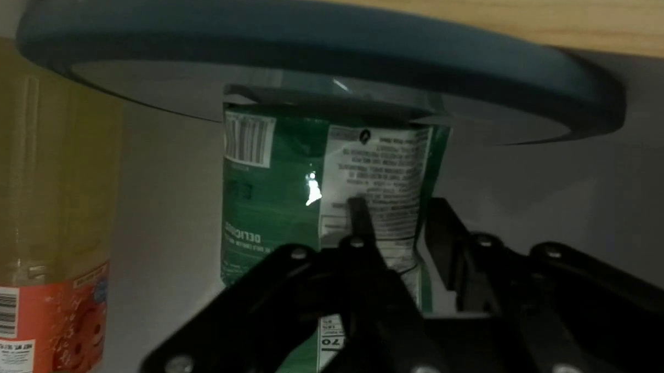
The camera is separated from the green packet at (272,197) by 16.3 centimeters.
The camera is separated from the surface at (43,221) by 24.5 centimeters.
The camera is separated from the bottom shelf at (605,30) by 11.1 centimeters.
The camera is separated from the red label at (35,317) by 24.5 centimeters.
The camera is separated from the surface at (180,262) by 41.5 centimeters.
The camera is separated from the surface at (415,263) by 17.8 centimeters.
